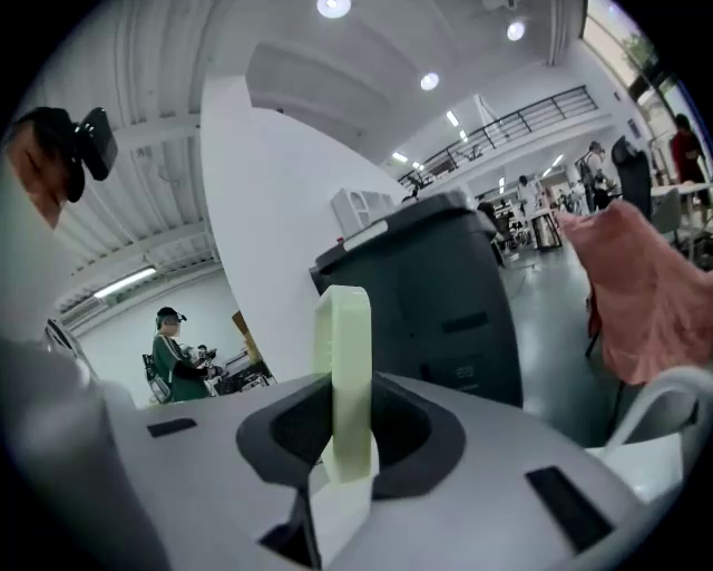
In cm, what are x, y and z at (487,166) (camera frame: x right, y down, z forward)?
(363.2, -329.6, 337.6)

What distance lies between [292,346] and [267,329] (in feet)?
0.299

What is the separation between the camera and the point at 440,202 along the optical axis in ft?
1.010

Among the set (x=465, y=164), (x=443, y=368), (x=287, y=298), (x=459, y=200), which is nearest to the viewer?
(x=459, y=200)

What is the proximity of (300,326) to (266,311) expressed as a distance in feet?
0.373

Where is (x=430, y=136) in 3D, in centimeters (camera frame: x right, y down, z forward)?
(225.1, -453.1, 387.6)

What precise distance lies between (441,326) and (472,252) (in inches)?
7.72

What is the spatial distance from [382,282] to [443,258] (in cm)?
16.9

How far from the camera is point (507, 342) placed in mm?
330

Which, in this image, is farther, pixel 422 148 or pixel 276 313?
pixel 422 148

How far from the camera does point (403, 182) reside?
4958 millimetres

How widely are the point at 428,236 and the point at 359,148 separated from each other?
606.7 cm

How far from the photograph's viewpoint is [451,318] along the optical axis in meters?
0.381

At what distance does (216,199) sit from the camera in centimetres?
42.5

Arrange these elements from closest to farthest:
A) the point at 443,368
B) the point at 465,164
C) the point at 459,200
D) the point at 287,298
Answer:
the point at 459,200 → the point at 443,368 → the point at 287,298 → the point at 465,164

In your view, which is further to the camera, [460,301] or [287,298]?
[287,298]

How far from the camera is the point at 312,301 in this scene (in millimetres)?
556

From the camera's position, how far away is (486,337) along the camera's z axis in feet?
1.143

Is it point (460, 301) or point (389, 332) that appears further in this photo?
point (389, 332)

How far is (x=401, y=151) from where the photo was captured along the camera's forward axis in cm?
451.9

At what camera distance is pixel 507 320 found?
0.341 meters

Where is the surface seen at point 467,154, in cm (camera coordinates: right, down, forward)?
(335.0, -396.2, 376.5)

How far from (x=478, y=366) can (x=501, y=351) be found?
7.3 cm
